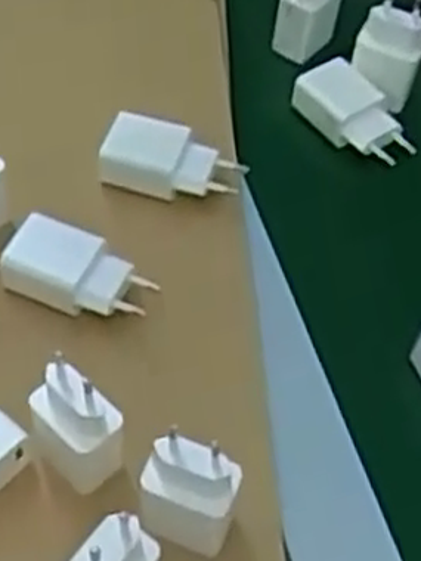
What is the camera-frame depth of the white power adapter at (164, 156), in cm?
58.2
